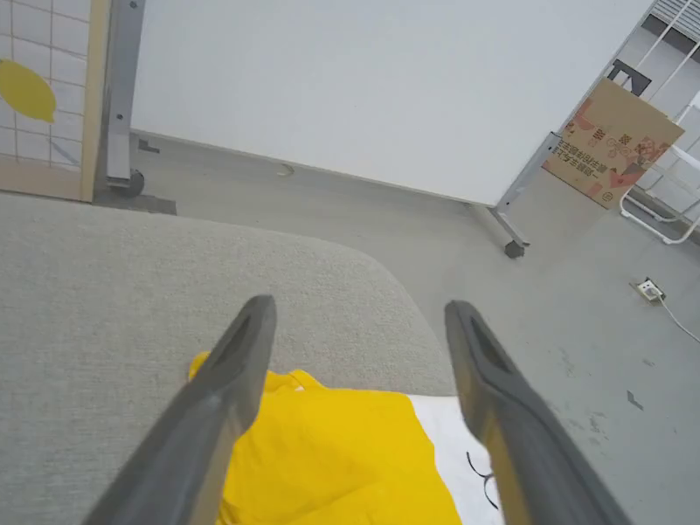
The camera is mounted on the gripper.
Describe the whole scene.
A yellow and white piece of fabric lies on a grey surface between two dark gripper fingers. Behind it, a large white board on a wheeled frame stands on a grey floor. A printed cardboard box and a white metal rack are off to the right, and a panel with a grid pattern and a yellow lemon shape is on the left.
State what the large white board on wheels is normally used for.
It is normally used for writing or drawing on with markers so that people can see it.
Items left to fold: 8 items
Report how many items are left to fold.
There are 8 items left to fold.
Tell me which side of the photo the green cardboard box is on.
The cardboard box is brown, and it's on the right.
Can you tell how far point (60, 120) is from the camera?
70.5cm
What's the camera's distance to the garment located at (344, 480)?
22.2cm
